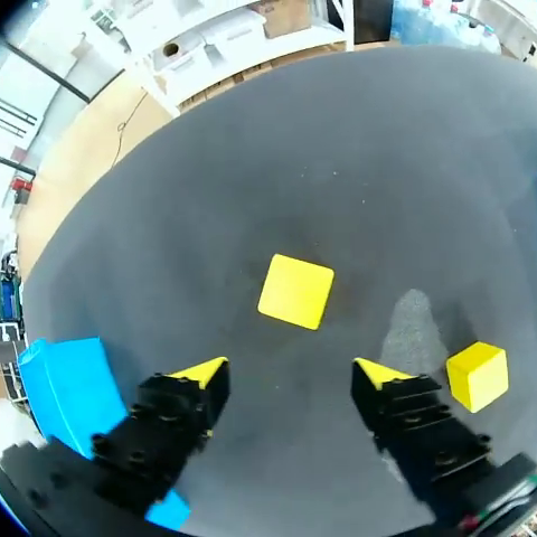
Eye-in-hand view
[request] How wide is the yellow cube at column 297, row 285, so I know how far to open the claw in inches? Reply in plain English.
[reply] I'd say 1.2 in.
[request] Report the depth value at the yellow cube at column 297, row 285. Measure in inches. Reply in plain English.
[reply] It's 4.4 in away.
